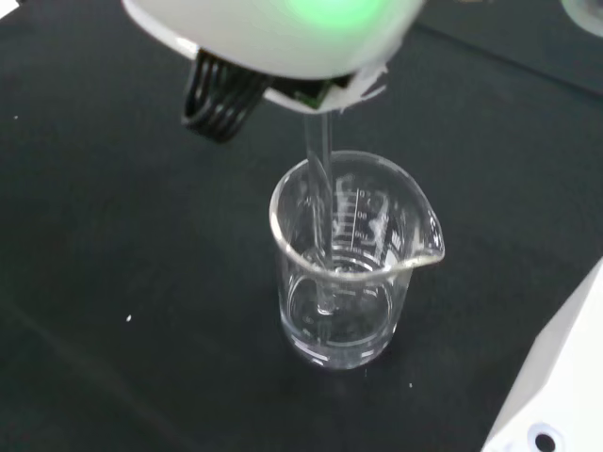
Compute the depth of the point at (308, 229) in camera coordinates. 29 cm.
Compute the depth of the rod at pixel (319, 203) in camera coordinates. 28 cm.
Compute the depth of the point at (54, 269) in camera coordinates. 34 cm.
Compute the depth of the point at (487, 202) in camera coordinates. 37 cm.
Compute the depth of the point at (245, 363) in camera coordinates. 31 cm.
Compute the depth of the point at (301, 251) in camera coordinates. 30 cm.
